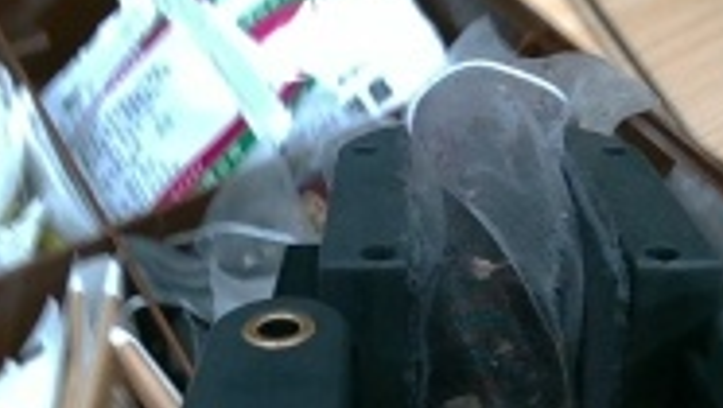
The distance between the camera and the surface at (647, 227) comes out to 3.5 inches.
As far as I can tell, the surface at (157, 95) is 9.7 inches from the camera.
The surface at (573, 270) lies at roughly 3.8 inches from the camera.
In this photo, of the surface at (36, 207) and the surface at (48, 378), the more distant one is the surface at (36, 207).
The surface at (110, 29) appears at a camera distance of 10.7 inches.
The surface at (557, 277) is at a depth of 3.8 inches.
